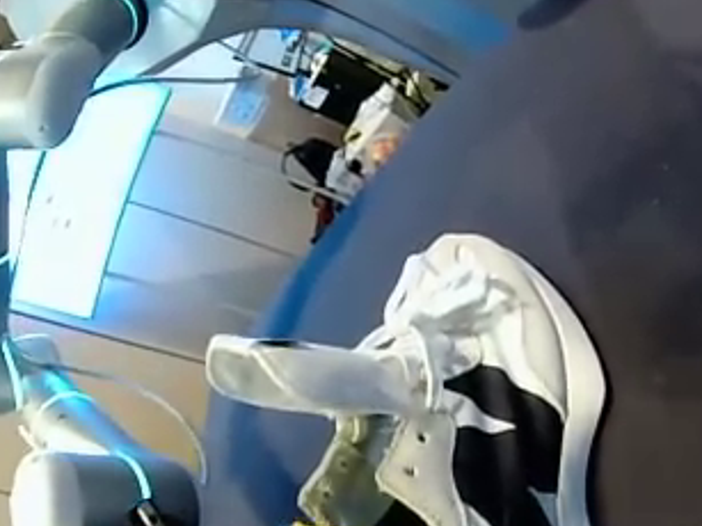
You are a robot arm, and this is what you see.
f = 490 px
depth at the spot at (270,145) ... 310.6 cm
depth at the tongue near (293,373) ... 16.6 cm
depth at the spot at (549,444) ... 18.2 cm
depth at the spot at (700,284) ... 18.4 cm
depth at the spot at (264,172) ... 302.6 cm
